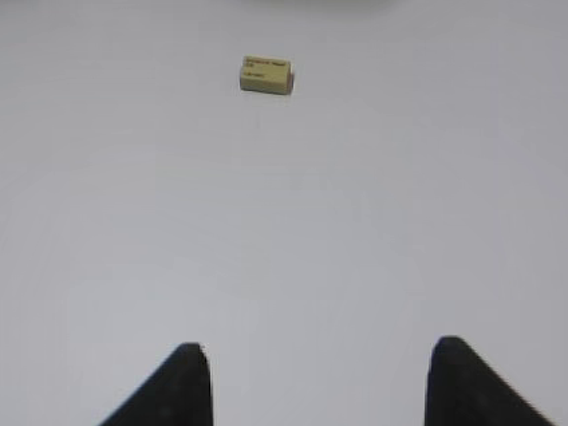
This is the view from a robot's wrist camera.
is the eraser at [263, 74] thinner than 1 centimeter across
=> no
